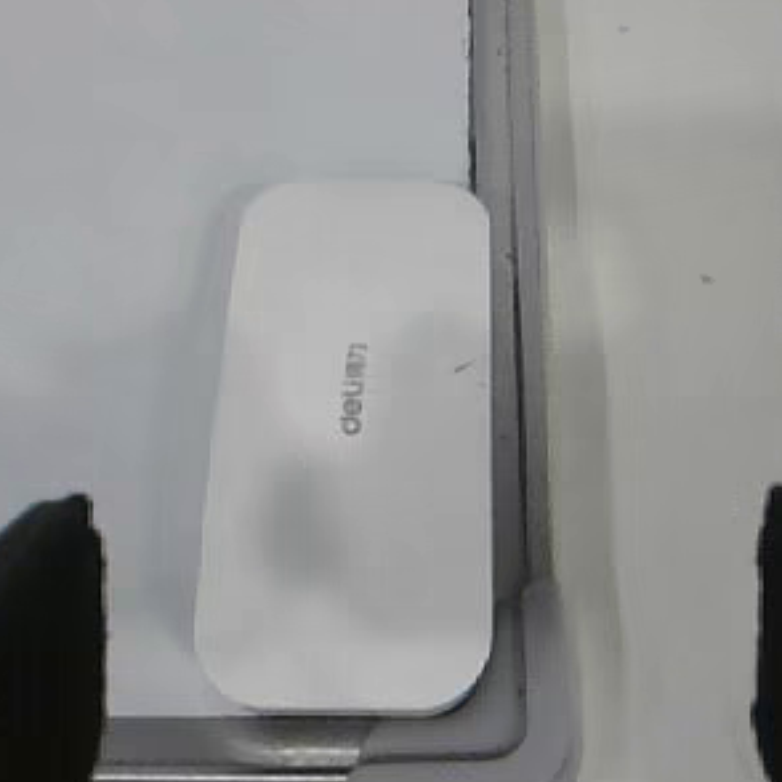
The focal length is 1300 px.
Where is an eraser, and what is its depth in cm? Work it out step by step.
Location: (355, 488)
Edge pixels: (210, 444), (487, 451)
Apparent size = sqrt((487 - 210)^2 + (451 - 444)^2) = 277 px
Real size: about 5.9 cm
Depth = focal length * real size / apparent size = 1300 * 5.9 / 277 = 27.7 cm
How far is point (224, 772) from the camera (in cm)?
27.1
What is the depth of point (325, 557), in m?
0.27
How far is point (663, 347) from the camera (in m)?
0.34
